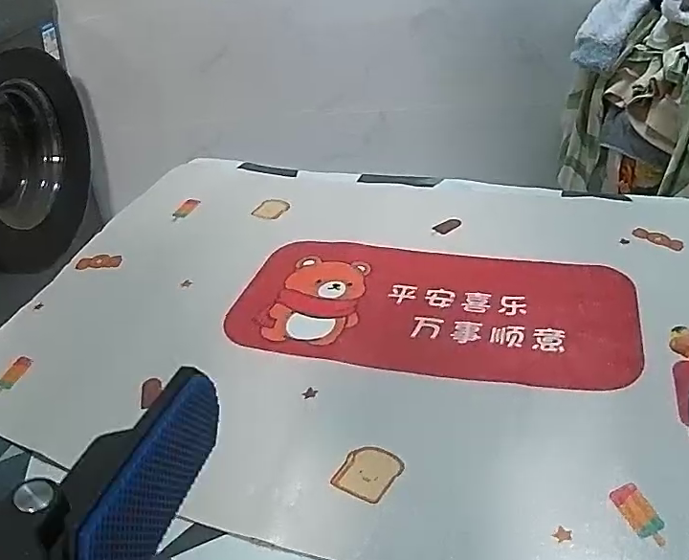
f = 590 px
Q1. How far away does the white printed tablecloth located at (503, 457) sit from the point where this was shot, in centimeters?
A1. 39.6 centimetres.

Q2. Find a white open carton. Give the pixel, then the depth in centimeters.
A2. Not visible.

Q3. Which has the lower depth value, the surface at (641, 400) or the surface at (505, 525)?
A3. The surface at (505, 525).

